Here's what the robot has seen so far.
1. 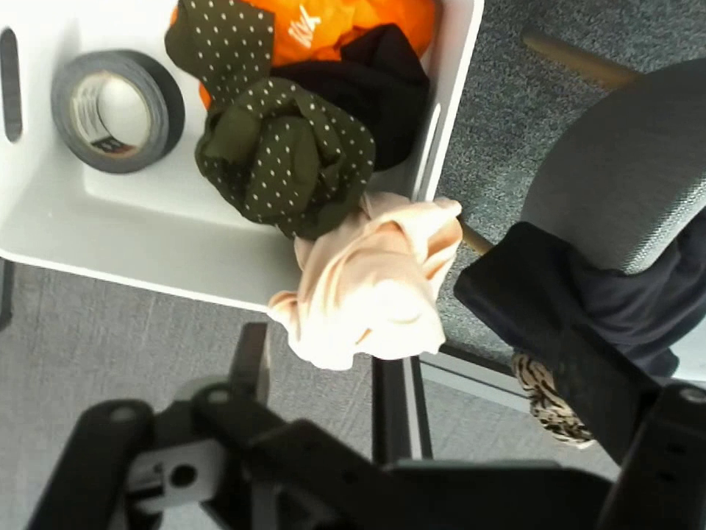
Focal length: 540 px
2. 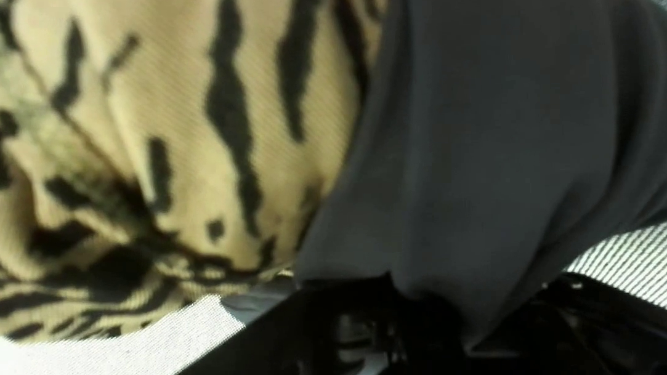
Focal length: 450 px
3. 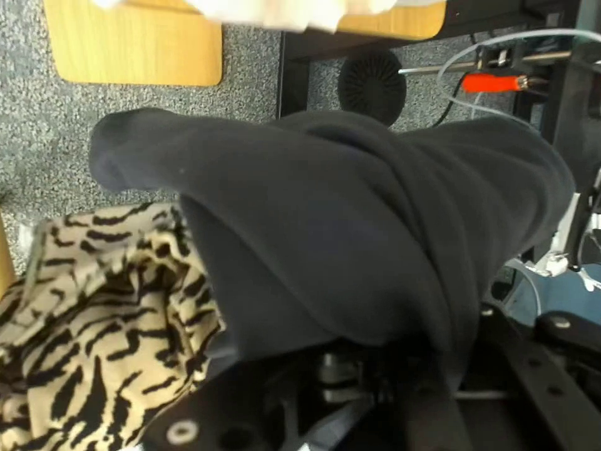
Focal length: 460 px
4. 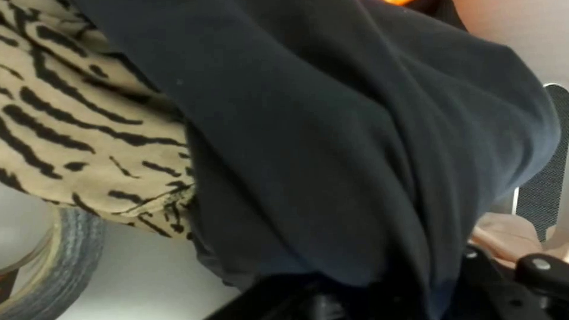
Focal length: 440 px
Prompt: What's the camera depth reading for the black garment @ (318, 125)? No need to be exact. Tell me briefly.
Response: Roughly 4 inches.

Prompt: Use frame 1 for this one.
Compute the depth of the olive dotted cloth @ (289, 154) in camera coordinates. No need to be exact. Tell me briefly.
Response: Its depth is about 19 inches.

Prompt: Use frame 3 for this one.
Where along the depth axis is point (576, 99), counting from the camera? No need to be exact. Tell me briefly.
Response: Its depth is about 16 inches.

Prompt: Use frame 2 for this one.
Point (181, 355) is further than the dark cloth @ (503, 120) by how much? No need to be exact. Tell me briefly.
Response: About 14 inches further away.

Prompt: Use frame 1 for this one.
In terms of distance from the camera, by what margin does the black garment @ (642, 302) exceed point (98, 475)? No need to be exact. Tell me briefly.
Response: The black garment @ (642, 302) is farther by 15 inches.

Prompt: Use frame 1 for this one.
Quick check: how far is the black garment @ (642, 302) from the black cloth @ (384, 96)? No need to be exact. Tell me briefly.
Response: It's about 11 inches.

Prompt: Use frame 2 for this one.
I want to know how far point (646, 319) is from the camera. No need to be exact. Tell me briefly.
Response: Point (646, 319) sits about 4 inches away.

